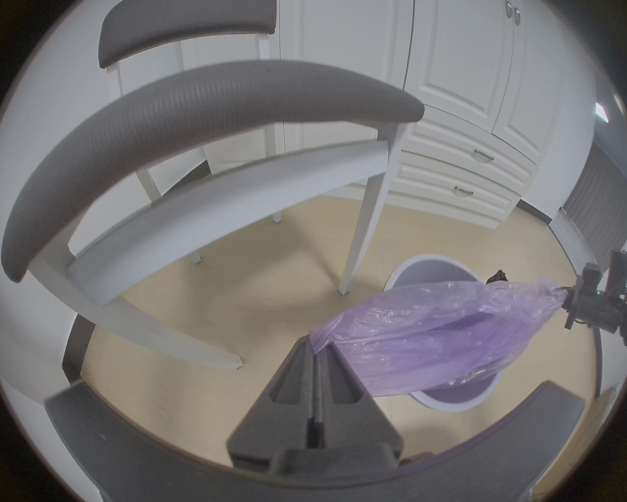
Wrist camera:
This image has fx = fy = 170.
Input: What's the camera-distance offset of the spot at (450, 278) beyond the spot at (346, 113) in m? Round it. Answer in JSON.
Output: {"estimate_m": 0.17}
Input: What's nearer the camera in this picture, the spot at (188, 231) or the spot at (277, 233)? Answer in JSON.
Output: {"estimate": "spot at (188, 231)"}
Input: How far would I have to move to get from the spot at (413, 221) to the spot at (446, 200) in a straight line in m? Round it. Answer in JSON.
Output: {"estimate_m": 0.21}
